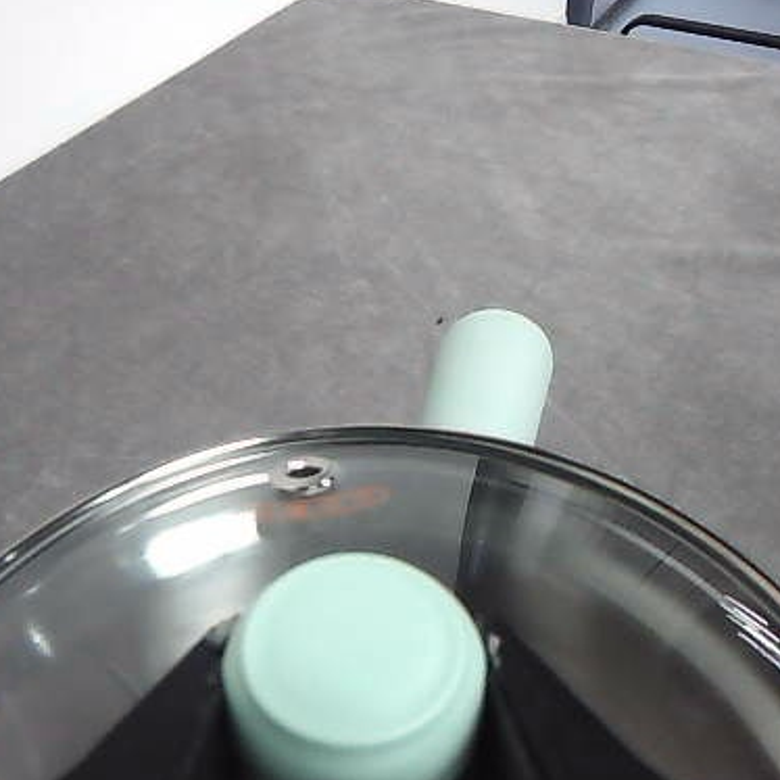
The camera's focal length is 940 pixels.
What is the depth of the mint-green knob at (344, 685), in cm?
9.9
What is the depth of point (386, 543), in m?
0.188
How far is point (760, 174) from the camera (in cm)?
55.1
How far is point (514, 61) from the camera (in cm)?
67.6
